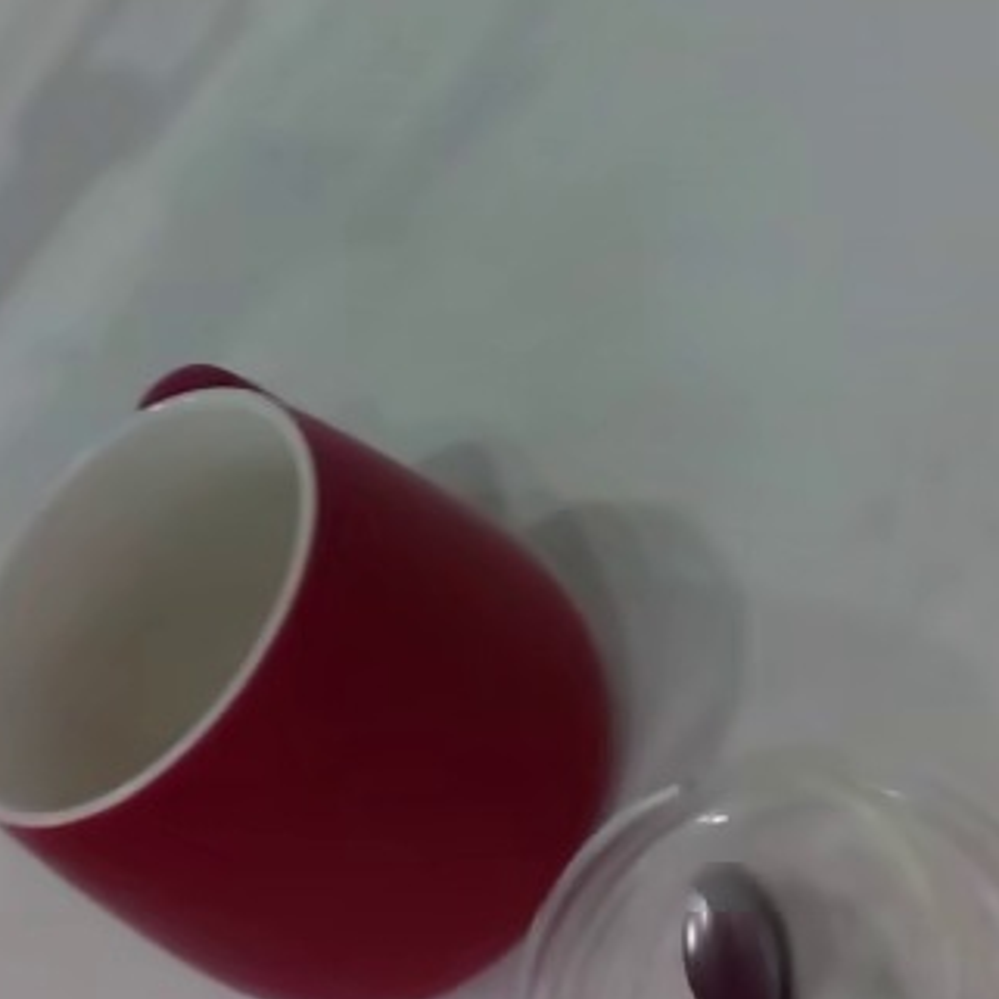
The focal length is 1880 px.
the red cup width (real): 10 cm
